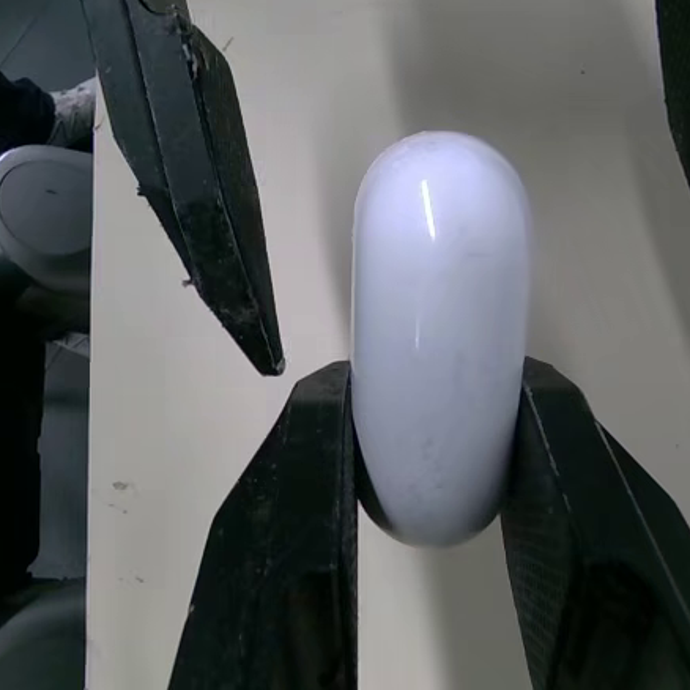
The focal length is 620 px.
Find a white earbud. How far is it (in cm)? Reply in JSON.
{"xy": [441, 232], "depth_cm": 6.7}
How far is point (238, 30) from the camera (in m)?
0.193
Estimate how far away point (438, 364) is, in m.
0.068
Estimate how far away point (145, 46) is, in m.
0.077
